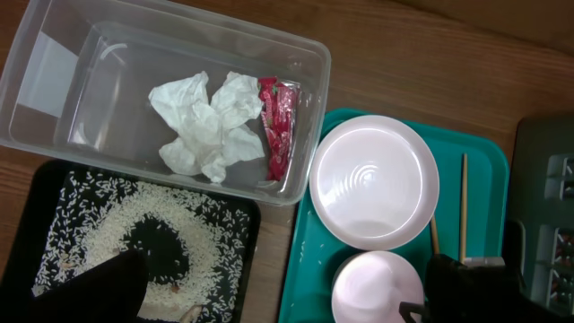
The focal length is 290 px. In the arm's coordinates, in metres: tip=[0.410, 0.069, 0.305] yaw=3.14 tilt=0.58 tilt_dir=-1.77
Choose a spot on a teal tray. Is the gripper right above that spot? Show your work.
Teal tray: at (319, 252)
Spot straight below the gripper: (257, 212)
Offset right in the image ≈ 0.087 m
Offset up in the image ≈ -0.055 m
Image right, in the arm's axes = (cos(yaw), sin(yaw)) = (cos(3.14), sin(3.14)) = (-1.000, 0.002)
Image up, in the arm's axes = (-sin(yaw), cos(yaw)) = (-0.002, -1.000)
Move = offset right × image right + offset up × image up = 0.087 × (-1.000, 0.002) + (-0.055) × (-0.002, -1.000) = (-0.087, 0.055) m
Goal = tip + move = (0.410, 0.069) + (-0.087, 0.055) = (0.323, 0.124) m
Distance to move = √((-0.087)² + 0.055²) = 0.103 m
Lined up (within 0.02 m)? 0.103 ≥ 0.02, so no
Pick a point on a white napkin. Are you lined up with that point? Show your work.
White napkin: at (216, 143)
Spot straight below the gripper: (257, 212)
Offset right in the image ≈ -0.053 m
Offset up in the image ≈ 0.086 m
Image right, in the arm's axes = (cos(yaw), sin(yaw)) = (cos(3.14), sin(3.14)) = (-1.000, 0.002)
Image up, in the arm's axes = (-sin(yaw), cos(yaw)) = (-0.002, -1.000)
Move = offset right × image right + offset up × image up = -0.053 × (-1.000, 0.002) + 0.086 × (-0.002, -1.000) = (0.053, -0.086) m
Goal = tip + move = (0.410, 0.069) + (0.053, -0.086) = (0.463, -0.017) m
Distance to move = √(0.053² + (-0.086)²) = 0.101 m
Lined up (within 0.02 m)? 0.101 ≥ 0.02, so no
